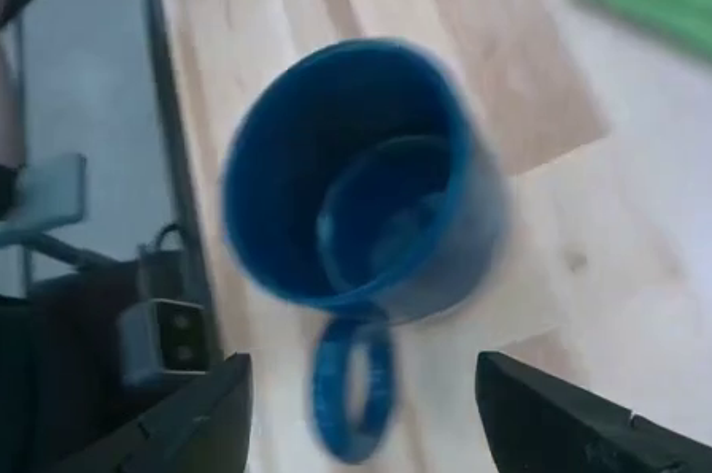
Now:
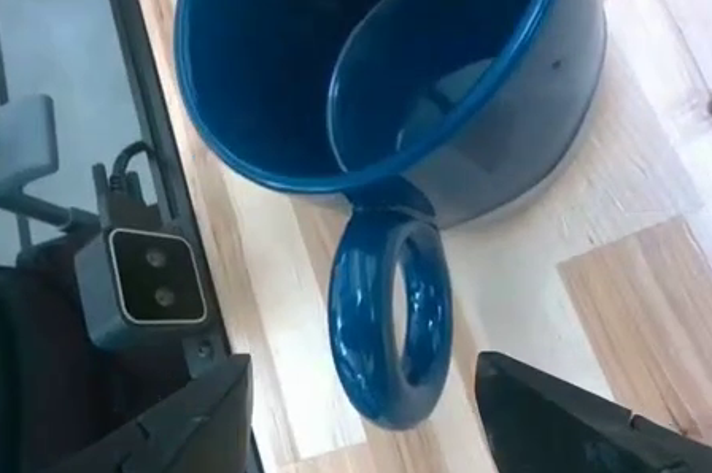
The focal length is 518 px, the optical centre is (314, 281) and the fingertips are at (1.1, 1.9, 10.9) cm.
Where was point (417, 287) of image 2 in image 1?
[374, 366]
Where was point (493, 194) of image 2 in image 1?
[431, 305]
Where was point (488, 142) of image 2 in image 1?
[431, 275]
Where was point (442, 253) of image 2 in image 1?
[394, 343]
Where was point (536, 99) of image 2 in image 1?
[461, 247]
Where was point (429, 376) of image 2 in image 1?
[378, 431]
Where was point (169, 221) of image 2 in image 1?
[189, 290]
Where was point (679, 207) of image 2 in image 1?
[554, 322]
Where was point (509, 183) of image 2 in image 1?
[441, 299]
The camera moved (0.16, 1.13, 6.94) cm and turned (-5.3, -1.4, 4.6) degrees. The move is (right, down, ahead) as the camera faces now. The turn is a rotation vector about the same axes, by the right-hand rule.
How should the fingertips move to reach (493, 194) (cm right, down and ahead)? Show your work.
Match in image 1: (431, 305)
Lens distortion: small
Without the rotation = (431, 305) rotated by (5.3, 1.4, -4.6) degrees = (444, 247)
Parallax in y = 247 - 194 = 53 px
Pixels from centre = 247 - 281 = -34 px
Depth = (focal length * move down - pixels from centre * move ahead) / parallax = (518 * 1.13 - (-34) * 6.94) / 53 = (585.34 - (-235.96)) / 53 = 821.3 / 53 = 15.5 cm
Right of the camera = (x - centre x) * depth / focal length = (493 - 314) * 15.5 / 518 = 5.4 cm
Down from the camera = (y - centre y) * depth / focal length = (194 - 281) * 15.5 / 518 = -2.6 cm
From the fingertips = (right, down, depth) - fingertips = (5.4, -2.6, 15.5) - (1.1, 1.9, 10.9) = (4.3, -4.5, 4.6) cm
Between the fingers? no
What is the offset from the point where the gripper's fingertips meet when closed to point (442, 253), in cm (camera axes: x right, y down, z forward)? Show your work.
Match in image 1: (394, 343)
Lens distortion: small
Without the rotation = (394, 343) rotated by (5.3, 1.4, -4.6) degrees = (409, 288)
Parallax in y = 288 - 253 = 35 px
Pixels from centre = 288 - 281 = 7 px
Depth = (focal length * move down - pixels from centre * move ahead) / parallax = (518 * 1.13 - 7 * 6.94) / 35 = (585.34 - 48.58) / 35 = 536.76 / 35 = 15.3 cm
Right of the camera = (x - centre x) * depth / focal length = (442 - 314) * 15.3 / 518 = 3.8 cm
Down from the camera = (y - centre y) * depth / focal length = (253 - 281) * 15.3 / 518 = -0.8 cm
From the fingertips = (right, down, depth) - fingertips = (3.8, -0.8, 15.3) - (1.1, 1.9, 10.9) = (2.7, -2.7, 4.4) cm
Between the fingers? no
